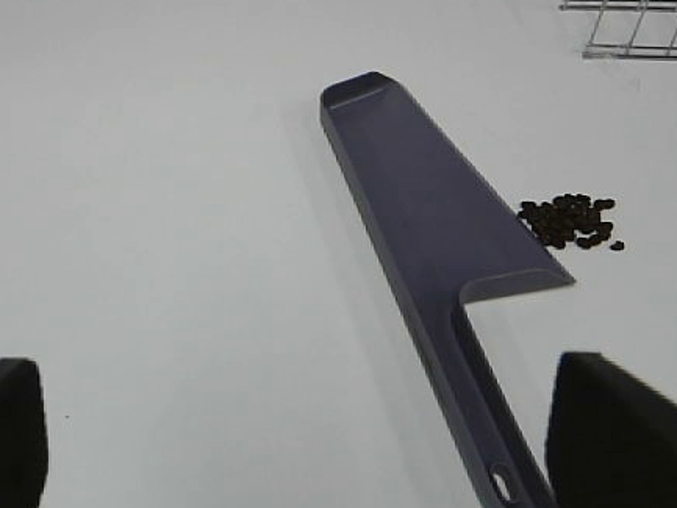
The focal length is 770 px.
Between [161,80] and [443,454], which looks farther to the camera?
[161,80]

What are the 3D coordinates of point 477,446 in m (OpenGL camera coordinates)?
(0.068, -0.094, -0.393)

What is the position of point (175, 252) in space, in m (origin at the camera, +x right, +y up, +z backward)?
(-0.096, 0.001, -0.451)

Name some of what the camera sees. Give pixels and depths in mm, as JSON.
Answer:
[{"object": "dustpan handle", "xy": [493, 454], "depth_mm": 392}]

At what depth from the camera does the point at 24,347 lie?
0.401 m

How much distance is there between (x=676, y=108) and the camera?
58.4cm

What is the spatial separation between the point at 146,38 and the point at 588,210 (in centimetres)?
34.2

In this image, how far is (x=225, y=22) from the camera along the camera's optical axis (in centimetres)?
59.6

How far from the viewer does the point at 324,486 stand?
1.229ft

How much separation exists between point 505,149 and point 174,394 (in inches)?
11.21

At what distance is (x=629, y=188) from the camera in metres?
0.527

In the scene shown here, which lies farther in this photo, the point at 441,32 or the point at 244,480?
the point at 441,32

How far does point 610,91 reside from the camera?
0.590 meters

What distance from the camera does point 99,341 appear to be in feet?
1.339

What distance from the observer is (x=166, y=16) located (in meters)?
0.593

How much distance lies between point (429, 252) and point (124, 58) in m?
0.270

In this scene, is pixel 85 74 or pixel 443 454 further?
pixel 85 74

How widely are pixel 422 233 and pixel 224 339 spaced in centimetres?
14.3
